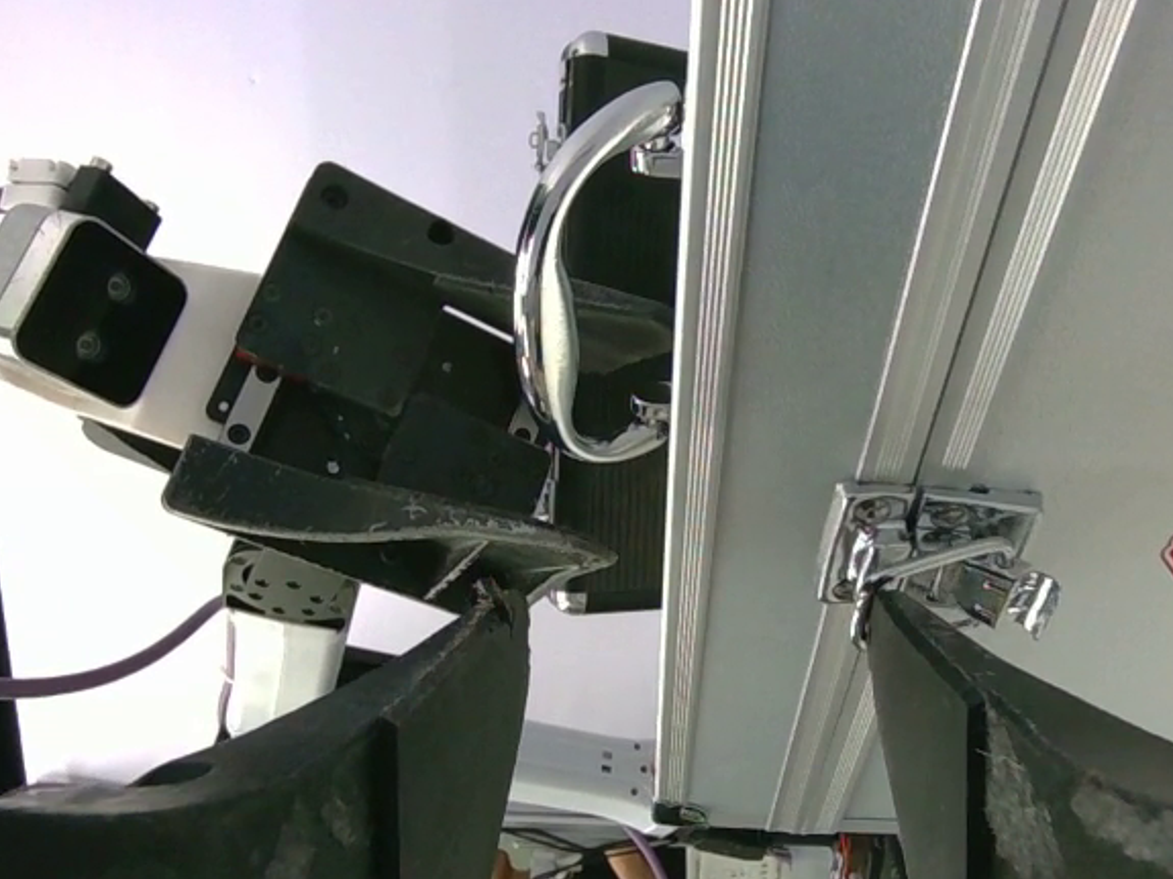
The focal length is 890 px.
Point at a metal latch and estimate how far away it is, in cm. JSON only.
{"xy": [931, 539], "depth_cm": 15.7}
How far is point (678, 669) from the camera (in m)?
0.193
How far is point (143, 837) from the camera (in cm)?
4.8
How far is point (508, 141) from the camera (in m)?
0.820
